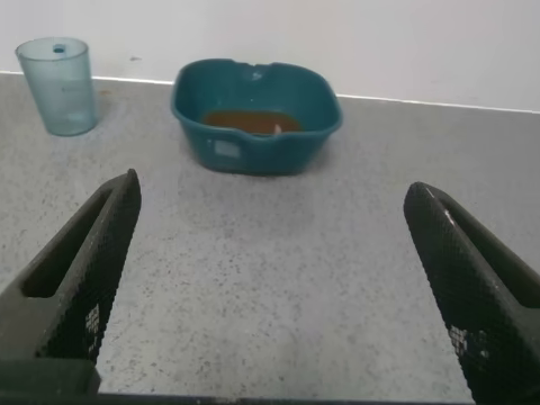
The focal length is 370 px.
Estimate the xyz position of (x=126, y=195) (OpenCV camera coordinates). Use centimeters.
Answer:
(-4.2, -0.2, 10.4)

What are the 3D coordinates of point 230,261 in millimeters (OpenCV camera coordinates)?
(-40, 58, 359)

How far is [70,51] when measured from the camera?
0.478m

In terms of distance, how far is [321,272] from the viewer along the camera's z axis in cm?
36.5

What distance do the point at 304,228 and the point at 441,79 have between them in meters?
0.464

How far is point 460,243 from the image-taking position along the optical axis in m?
0.096

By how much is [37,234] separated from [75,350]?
1.116ft

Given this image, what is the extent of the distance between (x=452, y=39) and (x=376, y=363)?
0.579 metres

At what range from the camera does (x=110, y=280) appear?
3.65 inches

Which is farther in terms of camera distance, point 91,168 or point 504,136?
point 504,136

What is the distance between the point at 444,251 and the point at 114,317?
27.7 cm

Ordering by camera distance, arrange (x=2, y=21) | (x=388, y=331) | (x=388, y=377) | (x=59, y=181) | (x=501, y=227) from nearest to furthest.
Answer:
(x=388, y=377)
(x=388, y=331)
(x=59, y=181)
(x=501, y=227)
(x=2, y=21)

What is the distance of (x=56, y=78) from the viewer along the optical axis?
43.1 centimetres

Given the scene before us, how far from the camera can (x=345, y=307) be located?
1.106 ft

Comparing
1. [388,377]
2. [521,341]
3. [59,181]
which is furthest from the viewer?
[59,181]

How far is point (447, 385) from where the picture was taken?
0.294 meters

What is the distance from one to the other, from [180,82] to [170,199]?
171 millimetres

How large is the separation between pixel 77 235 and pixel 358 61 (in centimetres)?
65.5

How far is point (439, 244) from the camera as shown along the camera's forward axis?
10.4 cm

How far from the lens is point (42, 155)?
0.450m

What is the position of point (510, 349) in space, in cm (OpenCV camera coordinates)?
(4.8, 3.0, 7.7)

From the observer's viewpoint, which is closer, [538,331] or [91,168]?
[538,331]

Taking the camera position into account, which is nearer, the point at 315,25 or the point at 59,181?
the point at 59,181
